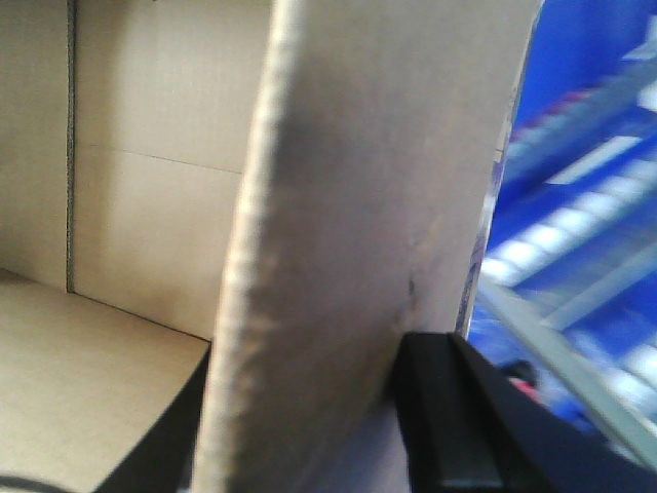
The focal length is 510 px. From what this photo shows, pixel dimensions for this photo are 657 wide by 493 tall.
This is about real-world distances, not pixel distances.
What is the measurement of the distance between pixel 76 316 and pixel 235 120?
0.190m

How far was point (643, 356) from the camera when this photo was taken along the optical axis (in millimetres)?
433

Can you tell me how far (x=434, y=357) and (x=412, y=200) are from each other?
0.105 feet

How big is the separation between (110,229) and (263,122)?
0.372m

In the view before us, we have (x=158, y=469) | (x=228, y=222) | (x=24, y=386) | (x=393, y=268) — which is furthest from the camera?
(x=228, y=222)

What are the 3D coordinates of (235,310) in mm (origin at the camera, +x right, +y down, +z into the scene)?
(-12, 10, 65)

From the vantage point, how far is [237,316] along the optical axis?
2.57 inches

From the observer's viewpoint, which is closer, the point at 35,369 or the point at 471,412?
the point at 471,412

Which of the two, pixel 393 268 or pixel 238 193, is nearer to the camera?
pixel 393 268

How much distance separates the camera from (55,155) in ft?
1.330

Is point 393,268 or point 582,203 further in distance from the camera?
point 582,203

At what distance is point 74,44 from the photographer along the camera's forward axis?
38.3 cm

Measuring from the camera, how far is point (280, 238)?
0.216ft

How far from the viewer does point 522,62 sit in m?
0.185

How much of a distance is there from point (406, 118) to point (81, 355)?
304 mm

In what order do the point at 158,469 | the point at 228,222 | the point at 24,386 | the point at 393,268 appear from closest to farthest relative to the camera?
the point at 158,469 → the point at 393,268 → the point at 24,386 → the point at 228,222

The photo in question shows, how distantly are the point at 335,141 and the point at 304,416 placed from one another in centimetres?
4.2

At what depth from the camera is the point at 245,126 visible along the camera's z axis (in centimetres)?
33.4

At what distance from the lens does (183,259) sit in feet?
1.216

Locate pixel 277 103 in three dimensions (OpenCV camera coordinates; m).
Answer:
(-0.006, -0.015, 0.061)

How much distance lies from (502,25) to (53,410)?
270 mm

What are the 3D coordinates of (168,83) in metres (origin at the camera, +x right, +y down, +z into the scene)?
(-0.112, -0.104, 0.360)

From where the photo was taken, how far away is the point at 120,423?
258 mm
